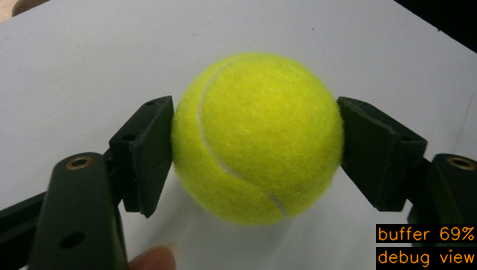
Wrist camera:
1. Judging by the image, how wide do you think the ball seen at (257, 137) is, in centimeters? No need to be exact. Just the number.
7
